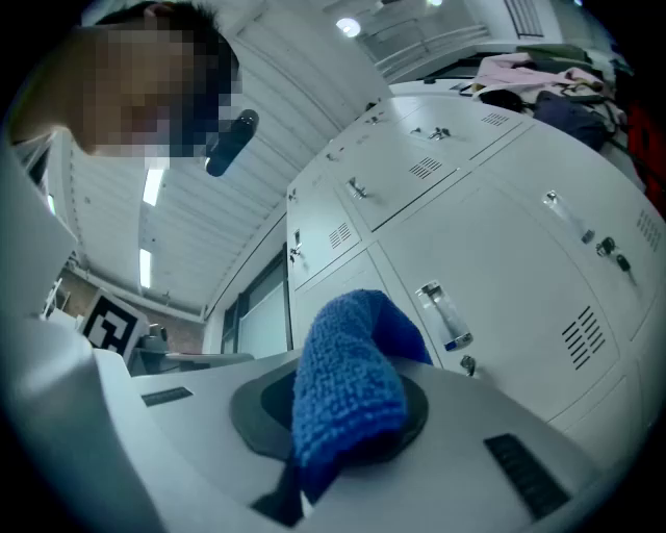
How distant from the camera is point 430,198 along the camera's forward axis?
0.299 meters

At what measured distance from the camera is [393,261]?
1.003 feet

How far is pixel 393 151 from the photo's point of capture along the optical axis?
1.437 ft

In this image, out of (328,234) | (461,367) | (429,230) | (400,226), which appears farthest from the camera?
(328,234)

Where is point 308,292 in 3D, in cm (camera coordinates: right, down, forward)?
(-7.4, 7.2, 44.0)

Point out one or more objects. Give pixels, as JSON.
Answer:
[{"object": "cloth", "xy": [348, 390]}, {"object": "locker doors", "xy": [498, 259]}]

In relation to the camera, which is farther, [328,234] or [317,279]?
[328,234]

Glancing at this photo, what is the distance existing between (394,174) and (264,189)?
202.3 centimetres

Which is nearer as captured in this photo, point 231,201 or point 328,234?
point 328,234

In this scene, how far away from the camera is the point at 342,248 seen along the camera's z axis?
41.7 cm

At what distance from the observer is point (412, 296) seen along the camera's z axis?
257mm

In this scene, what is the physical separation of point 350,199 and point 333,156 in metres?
0.449

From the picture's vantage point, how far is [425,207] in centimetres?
30.1

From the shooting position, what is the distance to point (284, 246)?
235.7 cm

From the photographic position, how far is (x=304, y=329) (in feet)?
1.299

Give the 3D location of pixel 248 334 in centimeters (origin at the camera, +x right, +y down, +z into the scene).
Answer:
(-138.2, 109.2, 222.6)

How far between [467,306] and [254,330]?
8.465ft

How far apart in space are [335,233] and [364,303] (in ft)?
1.309
